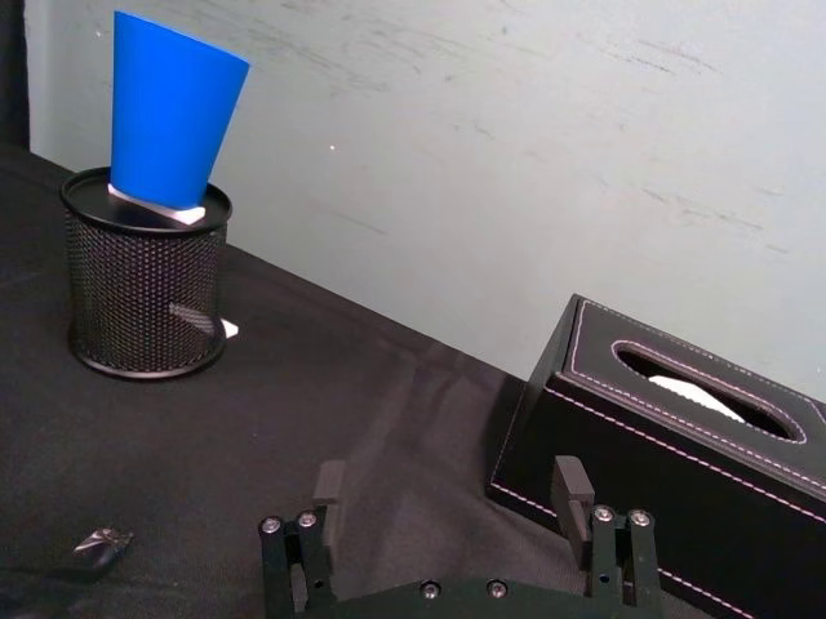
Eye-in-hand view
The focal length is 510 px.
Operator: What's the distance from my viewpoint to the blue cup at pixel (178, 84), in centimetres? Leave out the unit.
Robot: 23.4
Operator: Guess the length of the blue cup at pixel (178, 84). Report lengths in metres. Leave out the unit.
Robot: 0.082
